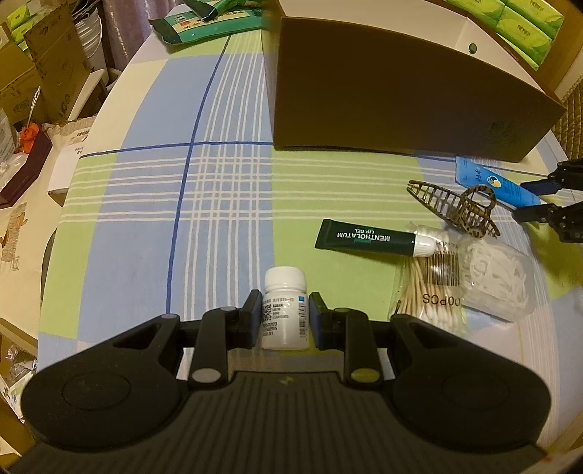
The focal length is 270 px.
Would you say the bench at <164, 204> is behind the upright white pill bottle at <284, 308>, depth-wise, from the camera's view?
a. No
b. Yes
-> b. Yes
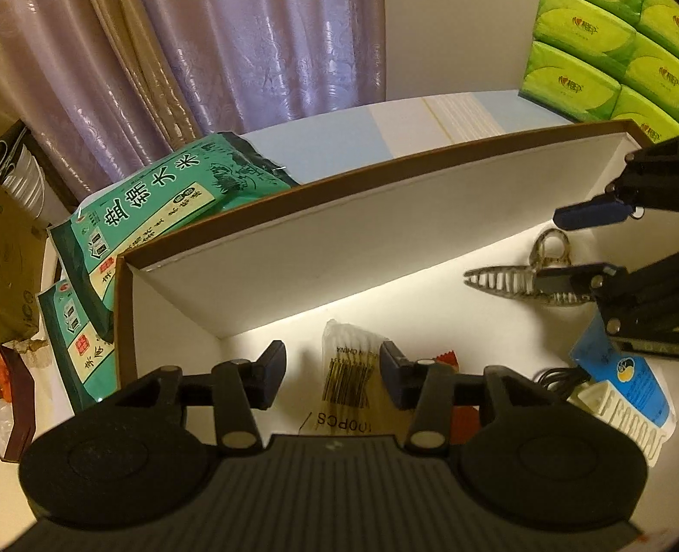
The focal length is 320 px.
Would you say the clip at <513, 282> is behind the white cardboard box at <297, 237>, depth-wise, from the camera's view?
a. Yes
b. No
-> a. Yes
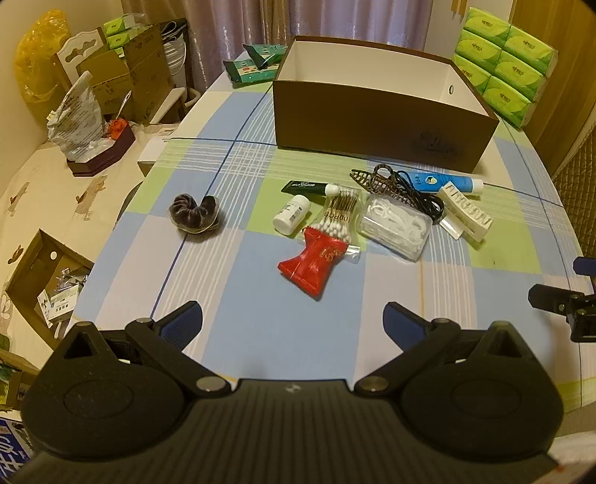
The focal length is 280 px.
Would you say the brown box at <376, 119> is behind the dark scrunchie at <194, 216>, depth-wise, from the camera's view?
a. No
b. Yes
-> b. Yes
